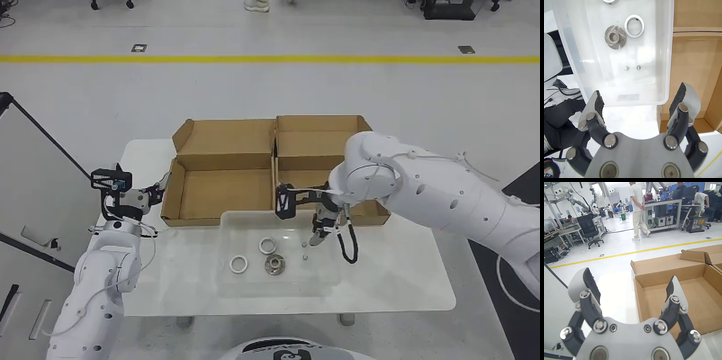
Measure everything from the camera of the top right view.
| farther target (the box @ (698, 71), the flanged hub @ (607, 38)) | The box. |
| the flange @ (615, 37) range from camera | 201 millimeters. |
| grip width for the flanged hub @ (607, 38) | 55 millimeters. |
